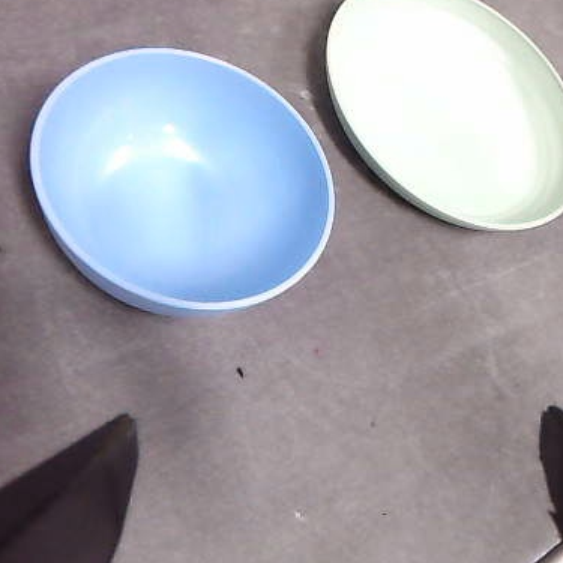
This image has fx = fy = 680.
If the blue bowl near (185,186) stays put, which way does the green plate near (452,104) go to reach it, right or left? Format: JSON
Answer:
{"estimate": "left"}
down or up in the image to keep the gripper away from the green plate near (452,104)? Format: JSON
Answer:
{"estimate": "down"}
